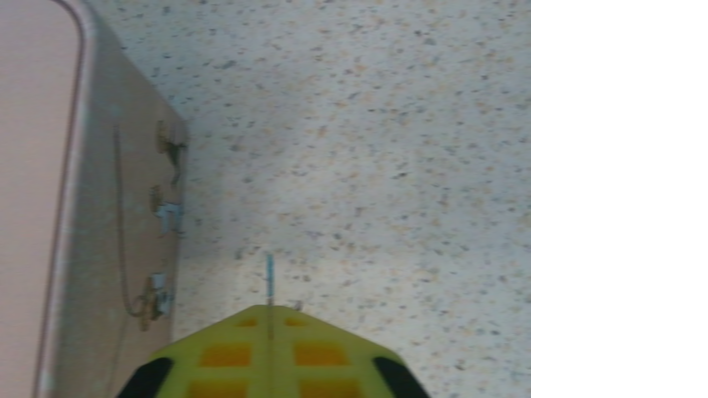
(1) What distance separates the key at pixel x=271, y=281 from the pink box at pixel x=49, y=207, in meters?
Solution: 0.098
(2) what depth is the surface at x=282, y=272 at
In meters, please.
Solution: 0.155
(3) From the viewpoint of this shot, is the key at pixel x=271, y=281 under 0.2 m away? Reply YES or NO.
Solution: YES
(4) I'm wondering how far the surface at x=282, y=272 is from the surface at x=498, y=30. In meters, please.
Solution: 0.160
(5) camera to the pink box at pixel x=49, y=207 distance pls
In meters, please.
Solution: 0.080
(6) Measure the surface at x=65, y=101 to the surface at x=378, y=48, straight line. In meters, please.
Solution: 0.144
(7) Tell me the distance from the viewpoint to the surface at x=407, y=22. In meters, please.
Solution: 0.163
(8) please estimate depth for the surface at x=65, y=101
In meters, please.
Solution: 0.082
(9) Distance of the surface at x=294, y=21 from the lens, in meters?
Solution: 0.167
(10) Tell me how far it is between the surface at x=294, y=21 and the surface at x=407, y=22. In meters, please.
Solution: 0.057
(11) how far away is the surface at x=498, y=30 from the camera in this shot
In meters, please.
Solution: 0.159
